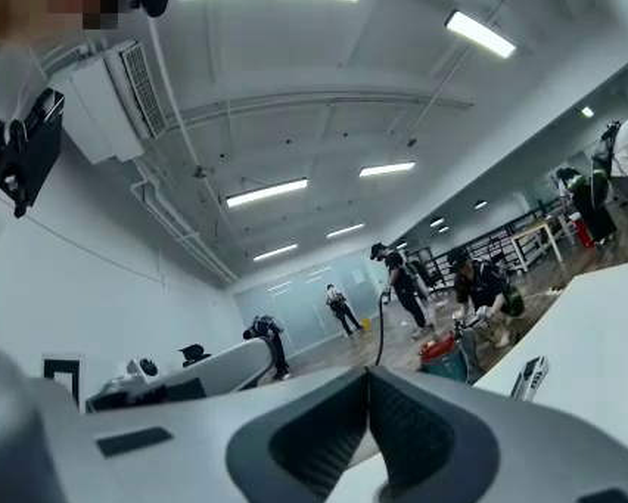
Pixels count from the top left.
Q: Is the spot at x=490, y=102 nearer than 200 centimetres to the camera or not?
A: no
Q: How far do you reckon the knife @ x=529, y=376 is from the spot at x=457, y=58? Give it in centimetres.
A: It's about 419.4 centimetres.
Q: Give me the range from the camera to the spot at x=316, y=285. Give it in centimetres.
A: About 581.1 centimetres from the camera.
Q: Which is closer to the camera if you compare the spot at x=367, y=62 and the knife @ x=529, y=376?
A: The closer one is the knife @ x=529, y=376.
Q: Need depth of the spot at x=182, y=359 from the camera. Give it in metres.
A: 2.879 metres.
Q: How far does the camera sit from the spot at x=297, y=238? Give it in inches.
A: Roughly 246.0 inches.
